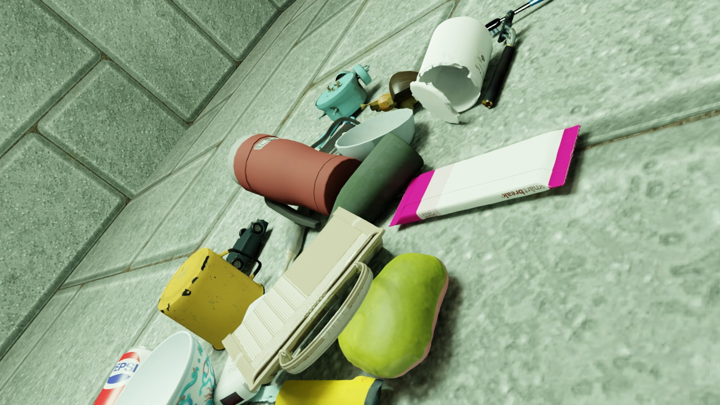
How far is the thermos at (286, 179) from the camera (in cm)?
67.6
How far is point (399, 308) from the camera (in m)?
0.381
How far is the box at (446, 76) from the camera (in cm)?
60.8
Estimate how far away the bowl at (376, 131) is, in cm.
65.4
